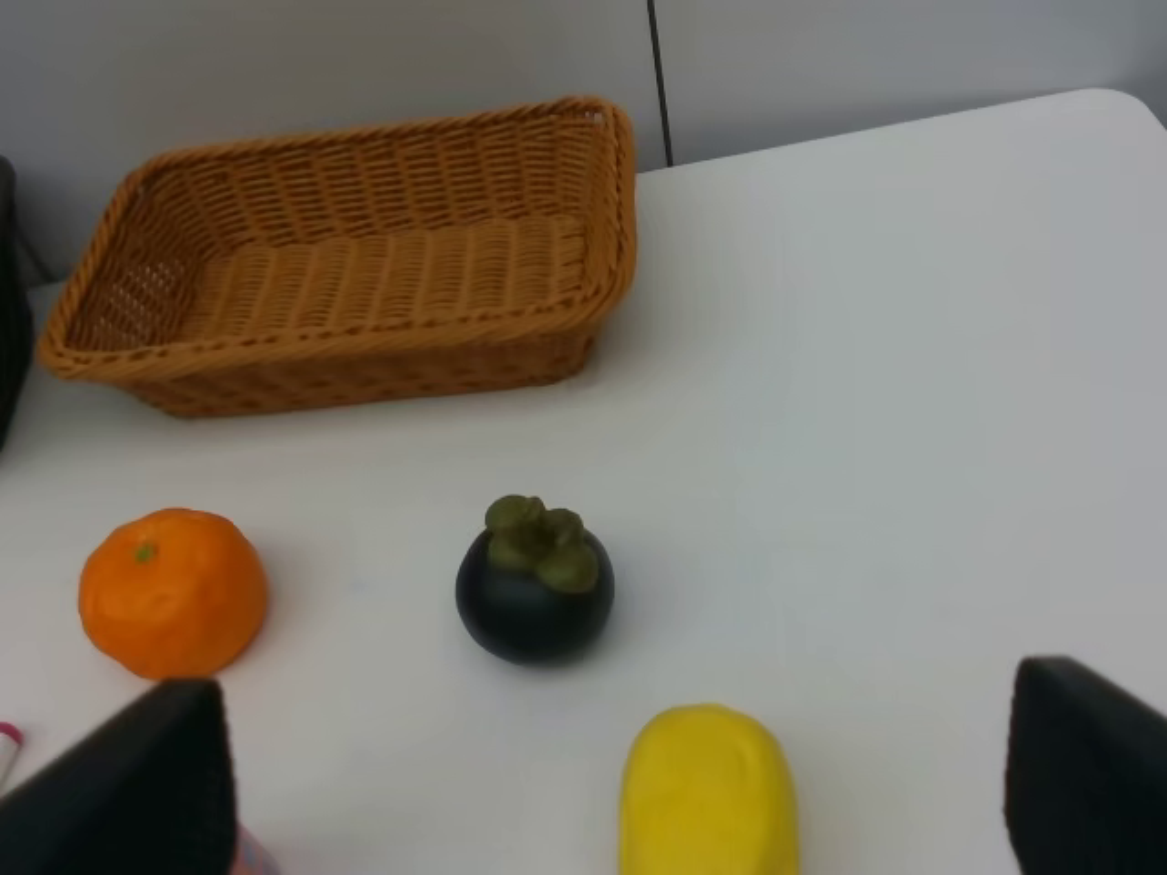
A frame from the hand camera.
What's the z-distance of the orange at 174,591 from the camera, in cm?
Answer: 44.0 cm from the camera.
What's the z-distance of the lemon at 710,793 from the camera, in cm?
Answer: 33.4 cm from the camera.
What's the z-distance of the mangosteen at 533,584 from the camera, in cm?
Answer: 41.1 cm from the camera.
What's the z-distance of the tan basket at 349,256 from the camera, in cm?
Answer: 67.8 cm from the camera.
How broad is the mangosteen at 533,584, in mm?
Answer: Around 59 mm, I'd say.
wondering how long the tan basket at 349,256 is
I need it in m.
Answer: About 0.291 m.
